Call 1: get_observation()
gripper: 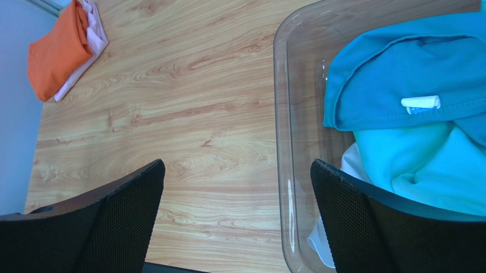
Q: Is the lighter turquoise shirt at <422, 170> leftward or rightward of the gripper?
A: Right, as far as I can tell.
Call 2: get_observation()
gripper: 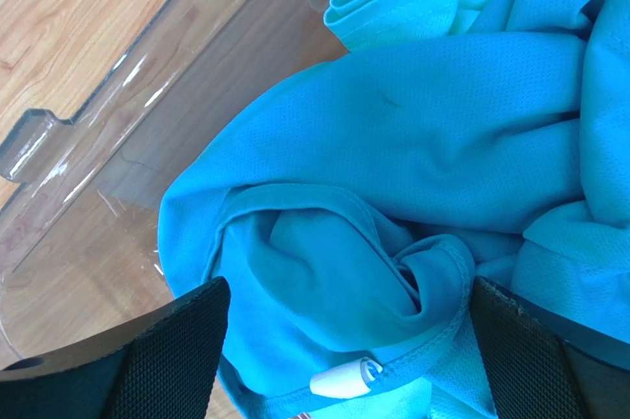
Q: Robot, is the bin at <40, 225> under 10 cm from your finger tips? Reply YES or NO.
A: NO
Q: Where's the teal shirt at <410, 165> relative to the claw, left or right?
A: Going by the photo, right.
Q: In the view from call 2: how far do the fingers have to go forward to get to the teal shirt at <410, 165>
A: Around 3.7 cm forward.
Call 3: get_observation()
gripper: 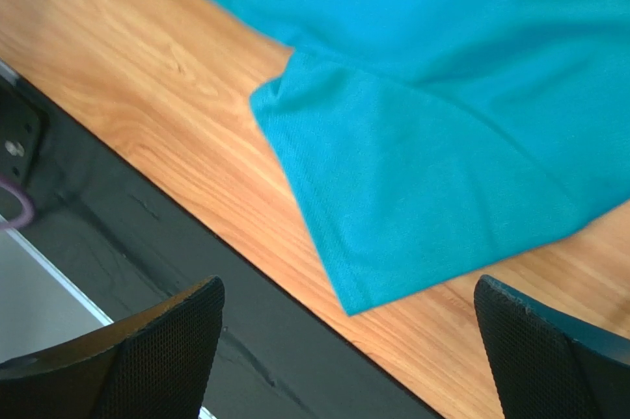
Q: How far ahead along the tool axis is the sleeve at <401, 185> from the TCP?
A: 8.8 cm along the approach axis.
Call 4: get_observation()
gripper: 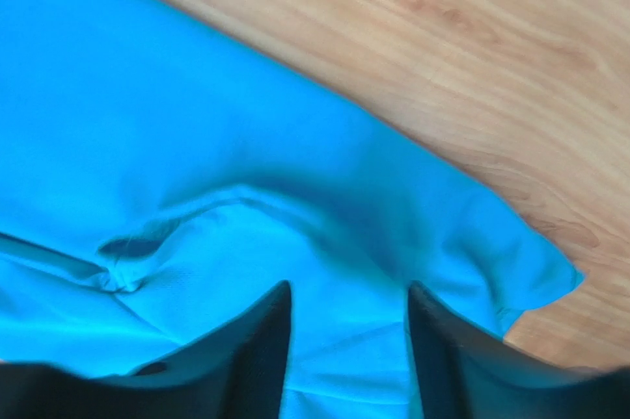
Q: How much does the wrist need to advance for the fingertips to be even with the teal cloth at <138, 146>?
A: Estimated 7.4 cm.
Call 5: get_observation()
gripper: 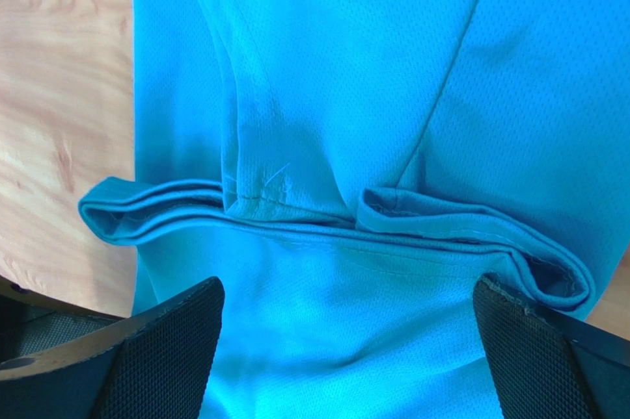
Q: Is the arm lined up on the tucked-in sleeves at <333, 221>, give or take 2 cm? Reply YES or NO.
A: YES
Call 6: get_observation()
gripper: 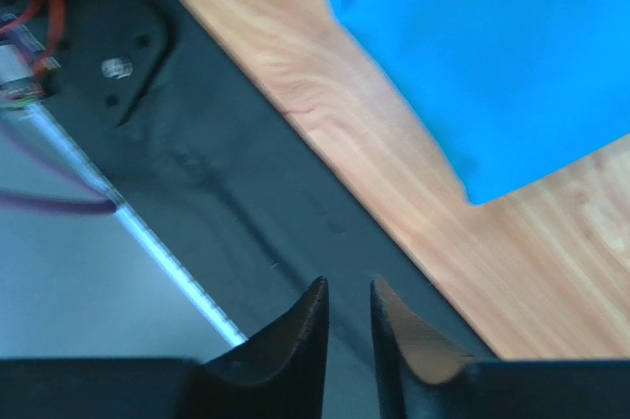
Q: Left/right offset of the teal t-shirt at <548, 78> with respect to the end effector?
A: 7.4 cm right.
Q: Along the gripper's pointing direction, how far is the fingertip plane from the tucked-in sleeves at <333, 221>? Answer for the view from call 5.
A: That'd be 2.4 cm.
